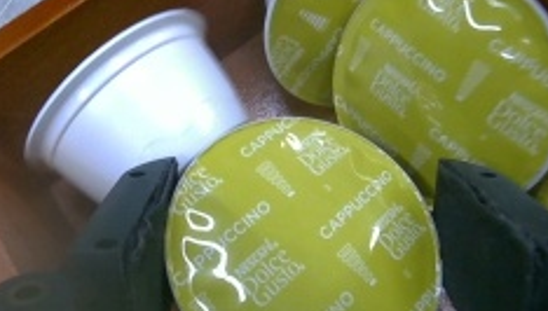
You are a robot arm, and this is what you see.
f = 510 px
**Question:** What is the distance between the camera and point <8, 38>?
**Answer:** Roughly 10.7 cm.

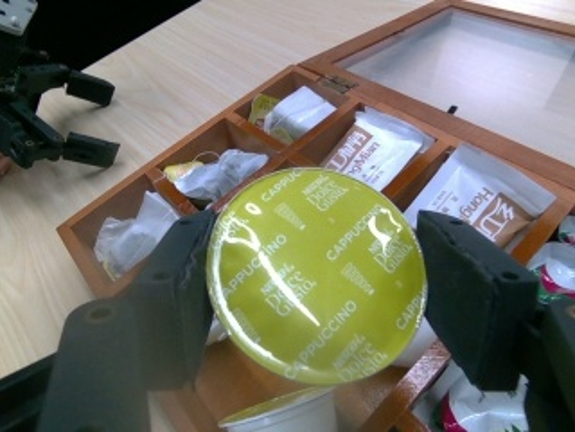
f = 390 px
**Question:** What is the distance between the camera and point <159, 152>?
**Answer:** Roughly 33.8 cm.

